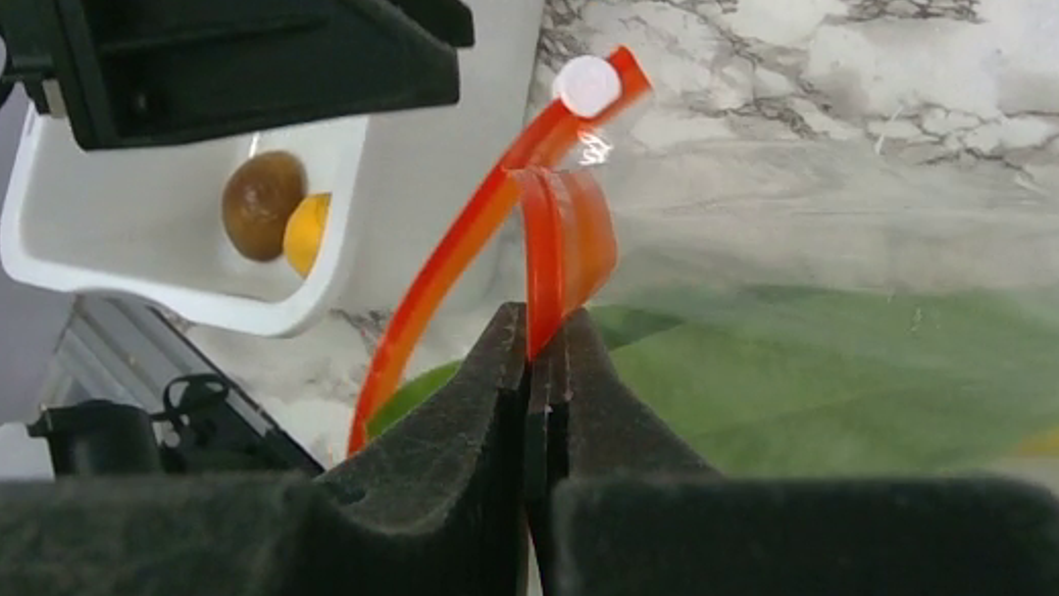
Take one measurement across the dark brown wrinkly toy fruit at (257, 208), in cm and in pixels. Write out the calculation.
Actual span: about 7.2 cm
Edge pixels: (240, 251), (280, 152)
Span in pixels = sqrt((280 - 240)^2 + (251 - 152)^2) = 107 px
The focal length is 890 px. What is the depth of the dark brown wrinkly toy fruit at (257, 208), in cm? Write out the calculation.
Distance from the camera = focal length * actual span / span in pixels = 890 * 7.2 / 107 = 59.9 cm
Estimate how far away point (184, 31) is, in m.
0.196
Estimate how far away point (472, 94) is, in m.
0.469
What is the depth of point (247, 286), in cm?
60.6
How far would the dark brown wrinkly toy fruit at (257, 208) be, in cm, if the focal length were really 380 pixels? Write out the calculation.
Distance from the camera = focal length * actual span / span in pixels = 380 * 7.2 / 107 = 25.6 cm
